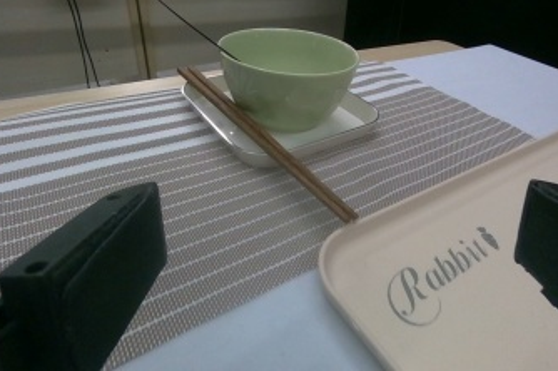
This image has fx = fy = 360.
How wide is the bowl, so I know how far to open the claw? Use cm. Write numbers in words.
Ten centimetres.
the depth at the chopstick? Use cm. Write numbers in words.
Thirty-two centimetres.
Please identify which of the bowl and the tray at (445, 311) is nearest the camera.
The tray.
